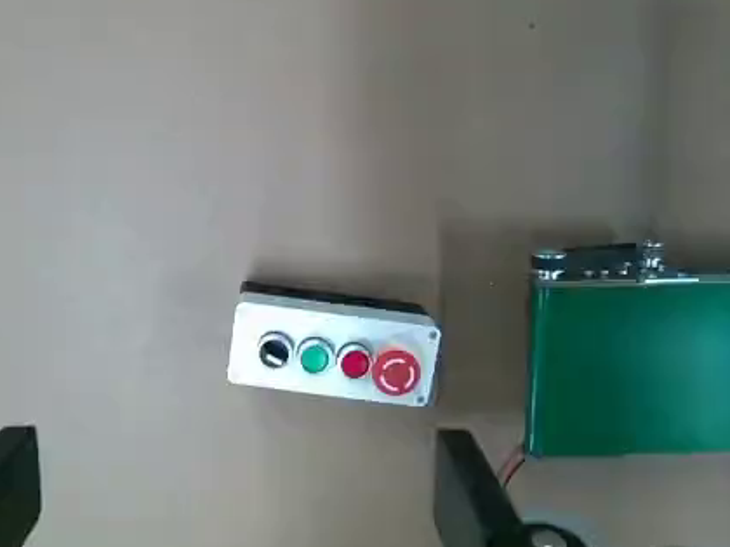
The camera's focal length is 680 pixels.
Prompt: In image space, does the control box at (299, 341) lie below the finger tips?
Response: no

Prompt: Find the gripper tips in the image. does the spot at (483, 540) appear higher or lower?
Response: lower

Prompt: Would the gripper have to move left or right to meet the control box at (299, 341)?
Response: right

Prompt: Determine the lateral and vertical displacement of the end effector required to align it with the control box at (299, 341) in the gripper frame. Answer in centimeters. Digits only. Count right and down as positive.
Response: (2, 10)

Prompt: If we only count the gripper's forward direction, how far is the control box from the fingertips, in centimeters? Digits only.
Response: 39

